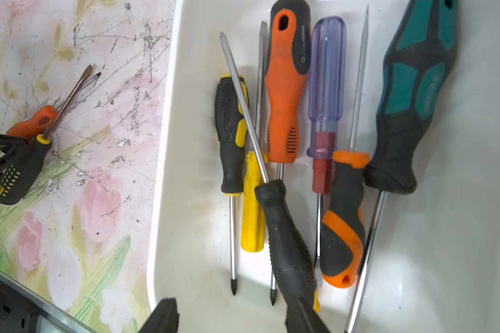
I need the distance from the fingertips to the storage box at <455, 278>. A rough figure will do.
0.11 metres
